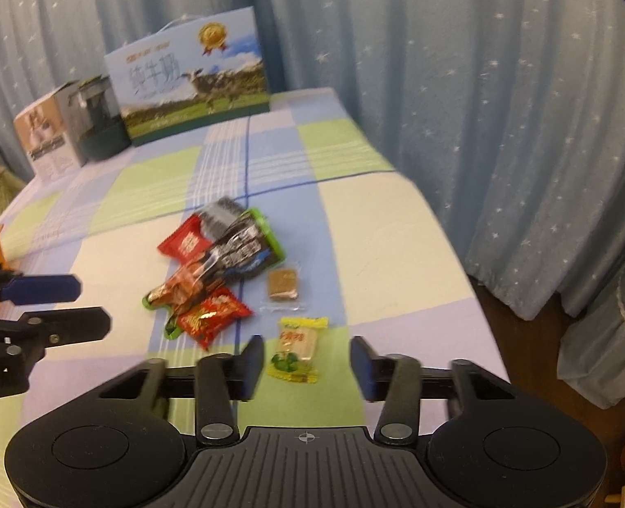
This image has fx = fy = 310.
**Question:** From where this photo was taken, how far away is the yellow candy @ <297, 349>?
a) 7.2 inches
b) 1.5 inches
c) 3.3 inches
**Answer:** a

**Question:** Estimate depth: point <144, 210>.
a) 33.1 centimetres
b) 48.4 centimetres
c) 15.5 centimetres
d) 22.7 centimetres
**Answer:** a

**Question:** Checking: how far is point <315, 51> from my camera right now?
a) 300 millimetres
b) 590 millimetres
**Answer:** b

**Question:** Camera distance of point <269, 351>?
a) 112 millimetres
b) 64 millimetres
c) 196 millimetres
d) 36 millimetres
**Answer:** c

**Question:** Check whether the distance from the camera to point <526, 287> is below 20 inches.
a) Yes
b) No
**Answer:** b

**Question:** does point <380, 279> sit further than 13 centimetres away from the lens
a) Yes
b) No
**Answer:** a

